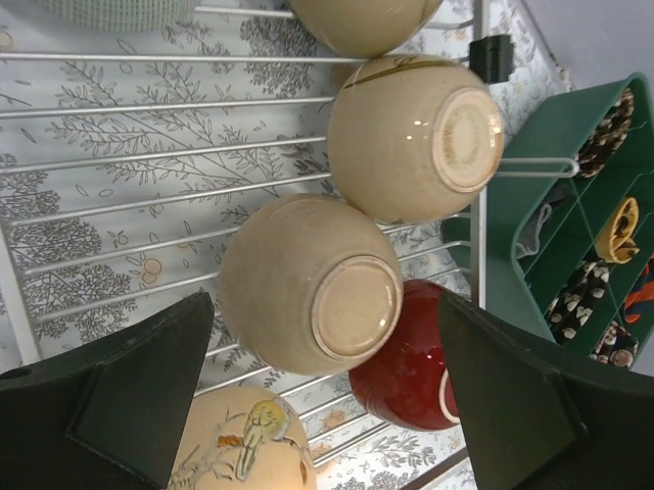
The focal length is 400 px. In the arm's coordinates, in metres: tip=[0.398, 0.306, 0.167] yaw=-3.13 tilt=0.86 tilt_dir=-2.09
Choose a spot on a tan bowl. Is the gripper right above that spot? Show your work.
Tan bowl: at (310, 281)
Going straight down, the gripper lands at: (261, 269)
Gap right in the picture ≈ 0.019 m
Gap up in the picture ≈ -0.005 m
Picture right, in the arm's axes = (cos(yaw), sin(yaw)) = (cos(-3.13), sin(-3.13)) = (-1.000, -0.012)
Picture up, in the arm's axes = (-sin(yaw), cos(yaw)) = (0.012, -1.000)
Move = gap right · picture right + gap up · picture up = 0.019 · (-1.000, -0.012) + (-0.005) · (0.012, -1.000) = (-0.019, 0.005) m
Target = tip + move = (0.398, 0.306) + (-0.019, 0.005) = (0.379, 0.311) m
Length of the move = √((-0.019)² + 0.005²) = 0.01965 m
Lined up (within 0.02 m)? 0.01965 < 0.02, so yes
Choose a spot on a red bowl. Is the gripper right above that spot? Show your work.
Red bowl: at (403, 385)
Going straight down, the gripper lands at: (261, 269)
Gap right in the picture ≈ 0.096 m
Gap up in the picture ≈ -0.088 m
Picture right, in the arm's axes = (cos(yaw), sin(yaw)) = (cos(-3.13), sin(-3.13)) = (-1.000, -0.012)
Picture up, in the arm's axes = (-sin(yaw), cos(yaw)) = (0.012, -1.000)
Move = gap right · picture right + gap up · picture up = 0.096 · (-1.000, -0.012) + (-0.088) · (0.012, -1.000) = (-0.097, 0.087) m
Target = tip + move = (0.398, 0.306) + (-0.097, 0.087) = (0.301, 0.393) m
Length of the move = √((-0.097)² + 0.087²) = 0.130 m
Lined up (within 0.02 m)? 0.130 ≥ 0.02, so no
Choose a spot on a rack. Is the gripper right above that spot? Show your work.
Rack: at (12, 276)
Going straight down, the gripper lands at: (261, 269)
Gap right in the picture ≈ -0.103 m
Gap up in the picture ≈ 0.004 m
Picture right, in the arm's axes = (cos(yaw), sin(yaw)) = (cos(-3.13), sin(-3.13)) = (-1.000, -0.012)
Picture up, in the arm's axes = (-sin(yaw), cos(yaw)) = (0.012, -1.000)
Move = gap right · picture right + gap up · picture up = -0.103 · (-1.000, -0.012) + 0.004 · (0.012, -1.000) = (0.103, -0.003) m
Target = tip + move = (0.398, 0.306) + (0.103, -0.003) = (0.501, 0.303) m
Length of the move = √(0.103² + (-0.003)²) = 0.103 m
Lined up (within 0.02 m)? 0.103 ≥ 0.02, so no
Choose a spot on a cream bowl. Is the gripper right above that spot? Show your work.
Cream bowl: at (355, 28)
Going straight down, the gripper lands at: (261, 269)
Gap right in the picture ≈ 0.060 m
Gap up in the picture ≈ 0.127 m
Picture right, in the arm's axes = (cos(yaw), sin(yaw)) = (cos(-3.13), sin(-3.13)) = (-1.000, -0.012)
Picture up, in the arm's axes = (-sin(yaw), cos(yaw)) = (0.012, -1.000)
Move = gap right · picture right + gap up · picture up = 0.060 · (-1.000, -0.012) + 0.127 · (0.012, -1.000) = (-0.058, -0.128) m
Target = tip + move = (0.398, 0.306) + (-0.058, -0.128) = (0.340, 0.178) m
Length of the move = √((-0.058)² + (-0.128)²) = 0.141 m
Lined up (within 0.02 m)? 0.141 ≥ 0.02, so no
